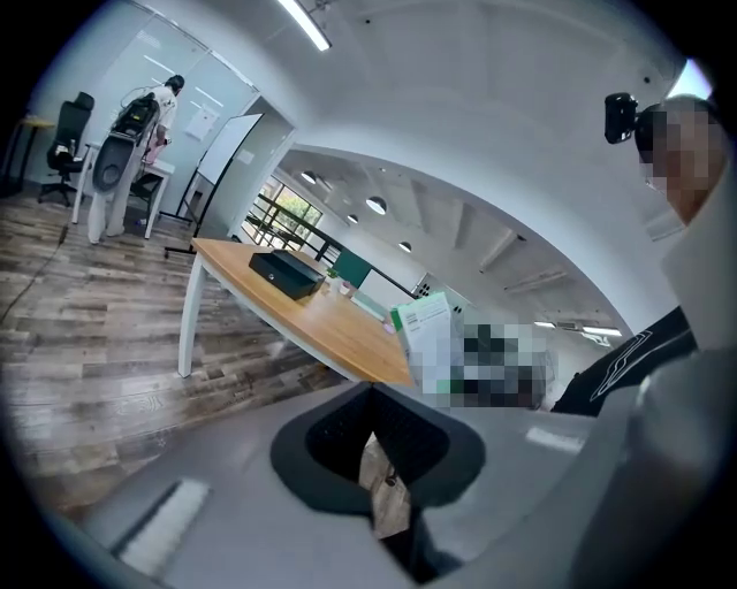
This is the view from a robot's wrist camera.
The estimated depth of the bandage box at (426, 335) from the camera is 18.7 cm.
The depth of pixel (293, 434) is 5.1 cm.
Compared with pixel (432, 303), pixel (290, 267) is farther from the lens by 48.9 cm.
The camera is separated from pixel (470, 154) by 139.7 cm.
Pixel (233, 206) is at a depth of 247.1 cm.
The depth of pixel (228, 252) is 55.6 cm.
